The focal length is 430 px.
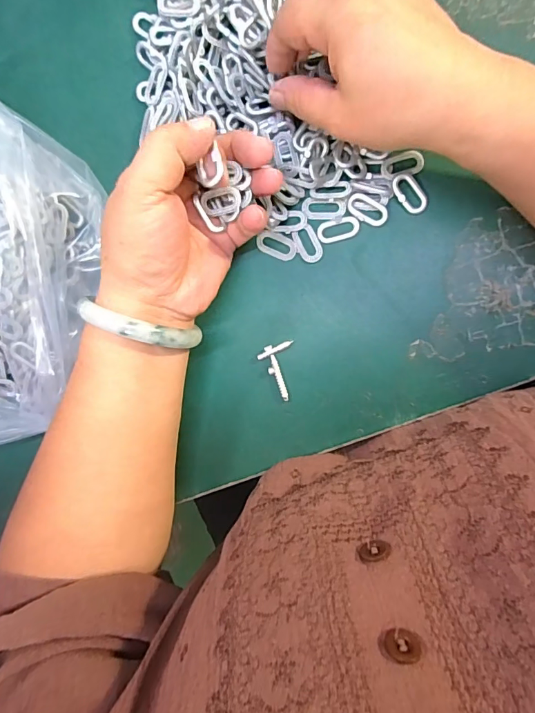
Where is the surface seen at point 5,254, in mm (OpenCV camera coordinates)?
(-169, -66, 276)

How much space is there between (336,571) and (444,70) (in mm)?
222

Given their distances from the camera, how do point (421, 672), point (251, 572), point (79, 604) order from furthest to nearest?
point (79, 604) → point (251, 572) → point (421, 672)

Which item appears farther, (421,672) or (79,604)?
(79,604)

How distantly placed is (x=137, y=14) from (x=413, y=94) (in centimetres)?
20.8

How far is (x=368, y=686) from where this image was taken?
0.148m

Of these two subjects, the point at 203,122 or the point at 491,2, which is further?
the point at 491,2

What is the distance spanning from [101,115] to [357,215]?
0.187 metres

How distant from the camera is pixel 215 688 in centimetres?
16.3

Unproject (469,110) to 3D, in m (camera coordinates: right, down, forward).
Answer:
(0.090, -0.110, 0.186)

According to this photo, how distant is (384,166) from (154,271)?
156 millimetres

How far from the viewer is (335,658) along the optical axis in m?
0.155

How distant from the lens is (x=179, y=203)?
0.210 meters

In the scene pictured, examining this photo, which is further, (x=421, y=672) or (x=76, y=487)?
(x=76, y=487)

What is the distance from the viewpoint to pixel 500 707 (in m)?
0.139

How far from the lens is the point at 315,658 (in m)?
0.157

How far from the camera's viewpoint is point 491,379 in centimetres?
26.2

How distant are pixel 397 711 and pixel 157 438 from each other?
0.165m

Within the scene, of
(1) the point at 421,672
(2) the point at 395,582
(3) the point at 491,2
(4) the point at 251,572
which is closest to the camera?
(1) the point at 421,672

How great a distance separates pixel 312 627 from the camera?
16.4cm

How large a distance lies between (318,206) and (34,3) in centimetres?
24.5

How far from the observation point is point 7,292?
0.278 metres

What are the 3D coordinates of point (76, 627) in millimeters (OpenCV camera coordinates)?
(-93, 132, 211)
